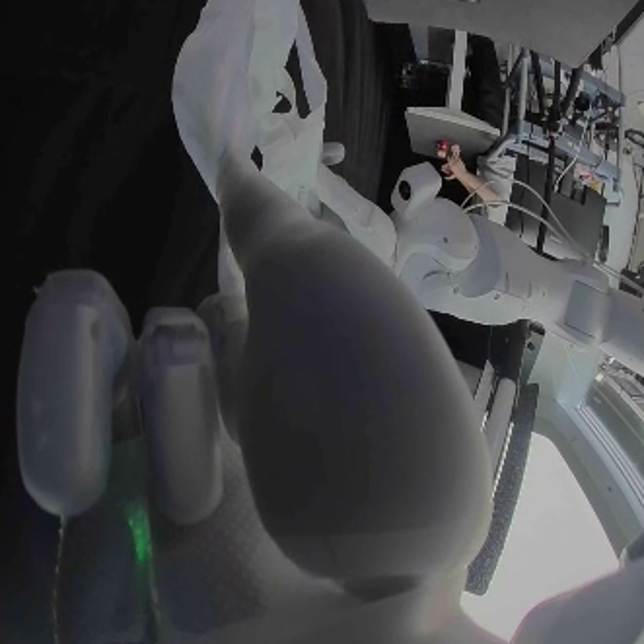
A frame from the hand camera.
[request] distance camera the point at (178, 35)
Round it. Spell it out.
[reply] Thirty-four centimetres
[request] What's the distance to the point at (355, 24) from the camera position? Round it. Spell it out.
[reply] One hundred centimetres
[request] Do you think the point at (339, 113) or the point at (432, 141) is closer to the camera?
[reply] The point at (339, 113)
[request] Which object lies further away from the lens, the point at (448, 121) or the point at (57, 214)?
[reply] The point at (448, 121)
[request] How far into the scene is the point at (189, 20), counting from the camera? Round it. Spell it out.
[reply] Thirty-five centimetres
